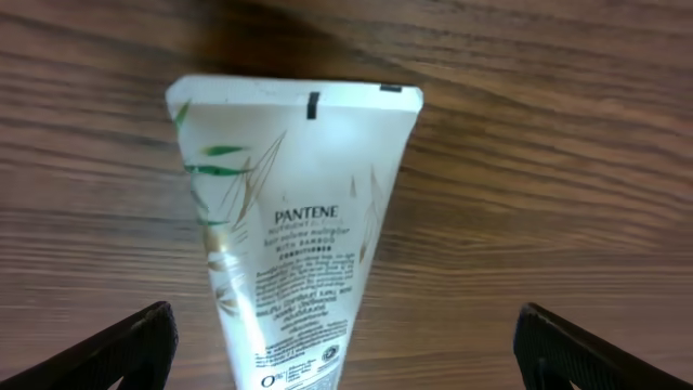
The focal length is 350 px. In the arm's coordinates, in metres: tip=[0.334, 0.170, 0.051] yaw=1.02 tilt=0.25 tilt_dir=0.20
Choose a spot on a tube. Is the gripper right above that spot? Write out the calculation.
Tube: pixel (292, 217)
Where the gripper would land: (328, 246)
Offset right in the image ≈ -0.011 m
Offset up in the image ≈ 0.014 m
Image right, in the arm's axes = (cos(yaw), sin(yaw)) = (cos(1.02), sin(1.02)) = (0.523, 0.852)
Image up, in the arm's axes = (-sin(yaw), cos(yaw)) = (-0.852, 0.523)
Move = offset right × image right + offset up × image up = -0.011 × (0.523, 0.852) + 0.014 × (-0.852, 0.523) = (-0.018, -0.002) m
Goal = tip + move = (0.334, 0.170) + (-0.018, -0.002) = (0.316, 0.168) m
Length of the move = √((-0.018)² + (-0.002)²) = 0.018 m
Lined up (within 0.02 m)? 0.018 < 0.02, so yes
